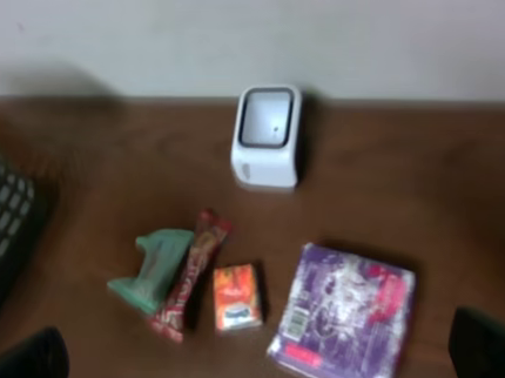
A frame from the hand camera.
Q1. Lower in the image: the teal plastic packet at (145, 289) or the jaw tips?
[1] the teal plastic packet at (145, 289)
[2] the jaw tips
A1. [2]

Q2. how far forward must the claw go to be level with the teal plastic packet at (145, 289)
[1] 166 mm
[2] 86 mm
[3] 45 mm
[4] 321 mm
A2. [4]

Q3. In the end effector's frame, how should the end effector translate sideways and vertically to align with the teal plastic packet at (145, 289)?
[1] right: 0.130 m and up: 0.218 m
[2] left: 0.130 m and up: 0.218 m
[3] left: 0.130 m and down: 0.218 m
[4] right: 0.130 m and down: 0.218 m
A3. [3]

